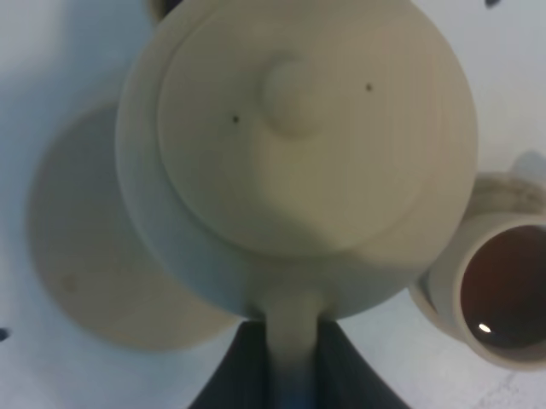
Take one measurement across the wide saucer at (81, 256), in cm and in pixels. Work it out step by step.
Physical span ≈ 10.2 cm
Edges: (53, 144), (165, 349)
Apparent span = √((165 - 53)² + (349 - 144)²) = 234 px
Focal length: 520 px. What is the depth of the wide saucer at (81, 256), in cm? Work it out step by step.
Distance = focal length · physical span / apparent span = 520 · 10.2 / 234 = 22.7 cm
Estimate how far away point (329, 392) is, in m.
0.093
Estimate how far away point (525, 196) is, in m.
0.216
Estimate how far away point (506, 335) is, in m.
0.204
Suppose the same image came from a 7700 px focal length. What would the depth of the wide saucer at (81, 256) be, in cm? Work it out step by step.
Distance = focal length · physical span / apparent span = 7700 · 10.2 / 234 = 335.6 cm
